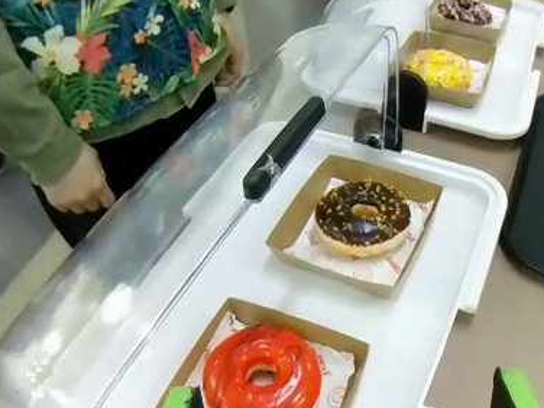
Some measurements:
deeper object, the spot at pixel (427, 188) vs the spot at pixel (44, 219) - the spot at pixel (44, 219)
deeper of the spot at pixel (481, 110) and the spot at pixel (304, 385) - the spot at pixel (481, 110)
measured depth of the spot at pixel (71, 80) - 658 mm
